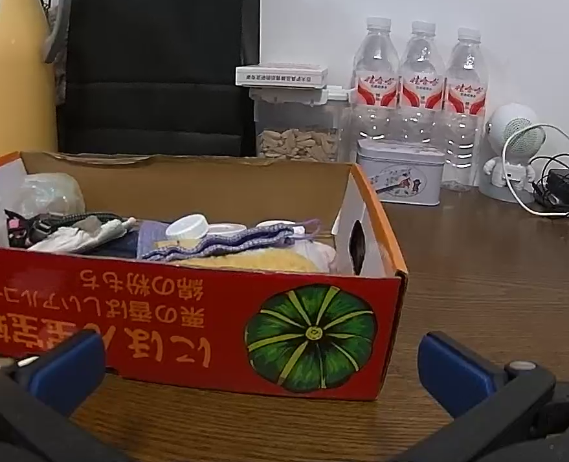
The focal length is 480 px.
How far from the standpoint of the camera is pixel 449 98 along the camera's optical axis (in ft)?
1.949

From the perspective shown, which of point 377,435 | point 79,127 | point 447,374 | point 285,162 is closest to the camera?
point 447,374

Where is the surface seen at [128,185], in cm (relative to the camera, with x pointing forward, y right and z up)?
(42.5, -14.3, 4.2)

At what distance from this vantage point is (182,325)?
212 millimetres

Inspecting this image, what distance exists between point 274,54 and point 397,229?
330 millimetres

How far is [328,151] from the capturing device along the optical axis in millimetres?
555

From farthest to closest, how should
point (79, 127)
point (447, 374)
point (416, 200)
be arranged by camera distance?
point (79, 127) → point (416, 200) → point (447, 374)

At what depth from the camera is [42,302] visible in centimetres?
21.2

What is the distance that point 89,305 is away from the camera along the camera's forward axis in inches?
8.31

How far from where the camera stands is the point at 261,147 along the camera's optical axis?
57.1cm

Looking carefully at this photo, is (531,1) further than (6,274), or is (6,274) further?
(531,1)

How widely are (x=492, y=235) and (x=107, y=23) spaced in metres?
0.537

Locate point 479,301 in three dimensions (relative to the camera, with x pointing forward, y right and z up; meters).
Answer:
(0.334, 0.145, -0.053)

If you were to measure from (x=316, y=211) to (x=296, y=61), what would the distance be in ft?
1.037

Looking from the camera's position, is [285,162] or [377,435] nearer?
[377,435]

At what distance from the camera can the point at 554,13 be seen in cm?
57.3

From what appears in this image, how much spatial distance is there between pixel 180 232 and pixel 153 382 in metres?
0.108

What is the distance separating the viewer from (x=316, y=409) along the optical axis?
220 millimetres

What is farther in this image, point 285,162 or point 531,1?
point 531,1

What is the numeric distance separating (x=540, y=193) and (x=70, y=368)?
2.160ft

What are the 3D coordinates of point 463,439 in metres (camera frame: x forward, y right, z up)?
(0.065, 0.028, -0.032)

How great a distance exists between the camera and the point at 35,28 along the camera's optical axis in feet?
1.533

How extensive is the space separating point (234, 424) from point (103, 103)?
0.508m
